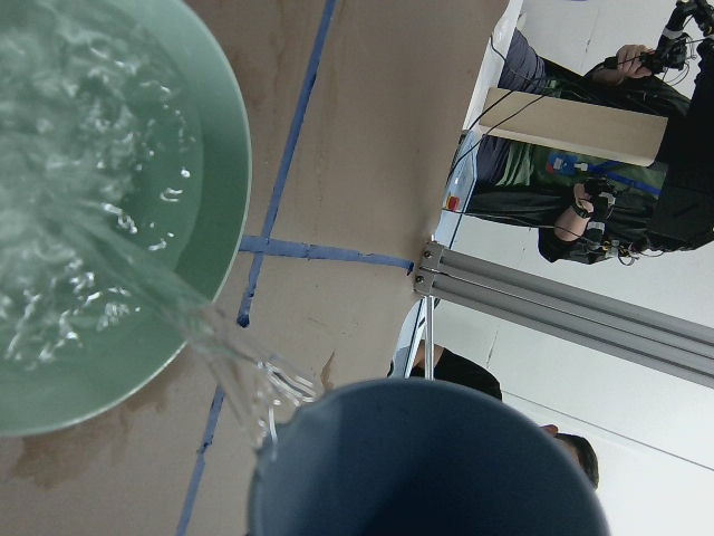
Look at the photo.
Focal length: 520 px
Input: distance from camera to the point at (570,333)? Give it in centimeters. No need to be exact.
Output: 59 cm
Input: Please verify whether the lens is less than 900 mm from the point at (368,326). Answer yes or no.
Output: yes
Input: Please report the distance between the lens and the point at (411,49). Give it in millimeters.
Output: 424 mm
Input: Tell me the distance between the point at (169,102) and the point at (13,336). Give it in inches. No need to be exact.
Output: 3 in
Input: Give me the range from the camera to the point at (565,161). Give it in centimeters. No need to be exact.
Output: 152 cm
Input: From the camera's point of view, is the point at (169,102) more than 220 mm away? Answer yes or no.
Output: no
